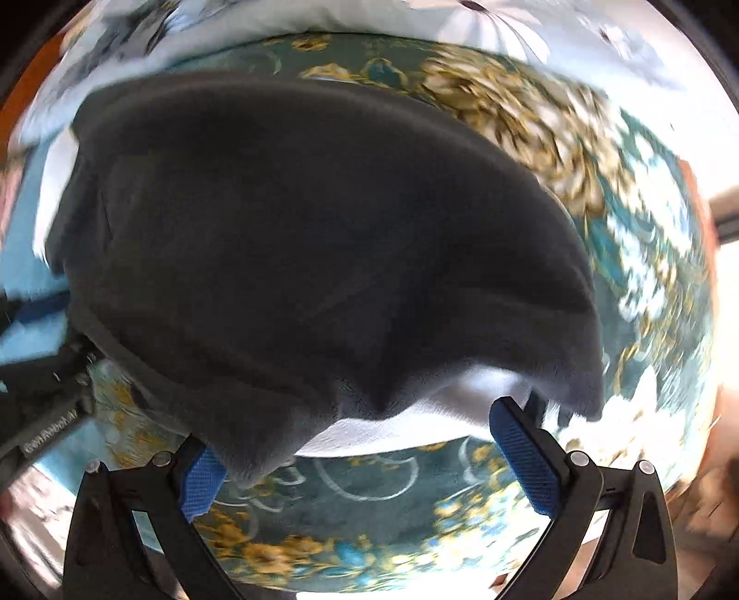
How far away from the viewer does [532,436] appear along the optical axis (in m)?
0.075

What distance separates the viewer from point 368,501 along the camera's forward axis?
0.161 metres

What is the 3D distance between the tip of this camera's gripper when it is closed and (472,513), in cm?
14.1

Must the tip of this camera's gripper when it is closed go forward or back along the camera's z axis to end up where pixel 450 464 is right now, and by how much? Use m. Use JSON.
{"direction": "forward", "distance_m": 0.035}

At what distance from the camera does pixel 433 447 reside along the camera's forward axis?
16.5 centimetres

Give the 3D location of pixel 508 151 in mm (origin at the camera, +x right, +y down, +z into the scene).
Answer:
(118, -137, 186)

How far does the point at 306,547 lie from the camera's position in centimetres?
15.4

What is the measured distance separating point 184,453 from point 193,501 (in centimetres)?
1.6

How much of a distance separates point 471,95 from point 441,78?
1.29 inches

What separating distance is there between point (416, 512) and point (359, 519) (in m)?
0.040

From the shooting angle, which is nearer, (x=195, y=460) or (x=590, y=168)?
(x=195, y=460)

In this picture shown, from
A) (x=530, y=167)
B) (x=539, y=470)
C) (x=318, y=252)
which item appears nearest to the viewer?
(x=539, y=470)

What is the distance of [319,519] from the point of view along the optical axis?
15.8 centimetres

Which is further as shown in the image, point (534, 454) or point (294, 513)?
point (294, 513)

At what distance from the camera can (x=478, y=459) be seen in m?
0.166

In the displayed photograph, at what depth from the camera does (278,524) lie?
15.5 cm

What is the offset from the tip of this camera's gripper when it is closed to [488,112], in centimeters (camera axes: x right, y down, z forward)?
(10.8, -21.8, 6.0)

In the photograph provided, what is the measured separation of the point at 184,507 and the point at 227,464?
3.1 centimetres

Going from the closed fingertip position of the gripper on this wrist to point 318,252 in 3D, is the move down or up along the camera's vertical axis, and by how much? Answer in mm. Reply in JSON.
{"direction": "up", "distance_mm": 68}

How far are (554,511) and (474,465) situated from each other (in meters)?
0.130

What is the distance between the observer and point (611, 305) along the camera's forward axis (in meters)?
0.180

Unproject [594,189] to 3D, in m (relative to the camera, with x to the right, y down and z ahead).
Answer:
(0.224, -0.124, 0.192)

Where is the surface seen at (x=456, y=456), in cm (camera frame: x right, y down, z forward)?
(5.9, 9.4, 16.5)

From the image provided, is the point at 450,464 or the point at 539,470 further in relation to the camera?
the point at 450,464

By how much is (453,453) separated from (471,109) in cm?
27.5

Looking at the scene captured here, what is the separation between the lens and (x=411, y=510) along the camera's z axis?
0.161 meters

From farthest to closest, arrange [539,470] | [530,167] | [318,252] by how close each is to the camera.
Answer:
1. [530,167]
2. [318,252]
3. [539,470]
